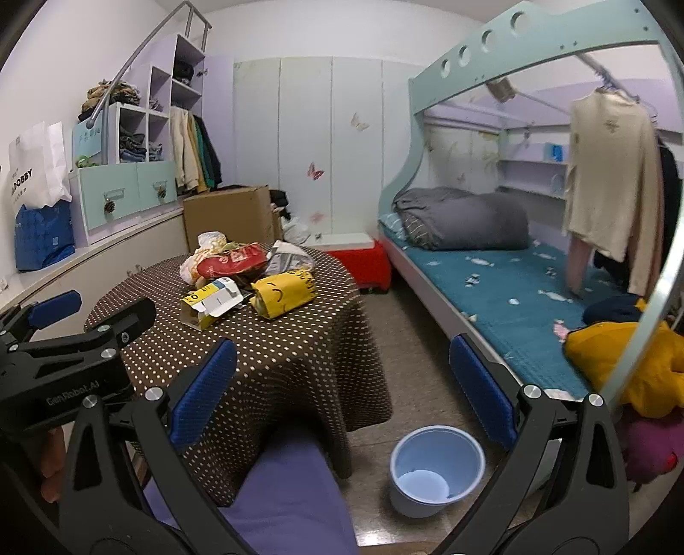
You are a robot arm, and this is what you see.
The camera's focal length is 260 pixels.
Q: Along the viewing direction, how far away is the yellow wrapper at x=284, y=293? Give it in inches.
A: 15.4 in
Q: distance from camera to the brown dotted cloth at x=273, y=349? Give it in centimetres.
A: 31.6 cm
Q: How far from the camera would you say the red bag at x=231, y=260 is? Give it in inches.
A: 16.9 in
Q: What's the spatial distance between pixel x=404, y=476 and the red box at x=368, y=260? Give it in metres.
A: 1.354 m
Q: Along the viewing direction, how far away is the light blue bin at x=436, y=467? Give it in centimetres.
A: 60.9 cm
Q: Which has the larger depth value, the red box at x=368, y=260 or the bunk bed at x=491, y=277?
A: the red box
